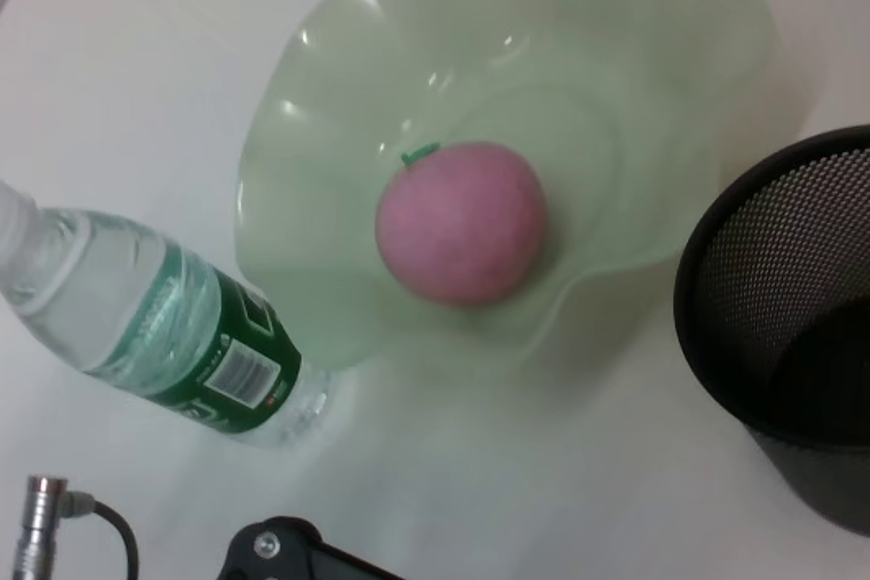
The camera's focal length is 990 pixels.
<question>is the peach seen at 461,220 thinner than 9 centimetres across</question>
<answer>Yes.</answer>
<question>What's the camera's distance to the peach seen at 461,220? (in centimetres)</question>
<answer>36.1</answer>
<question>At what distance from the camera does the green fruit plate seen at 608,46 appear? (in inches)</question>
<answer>16.0</answer>
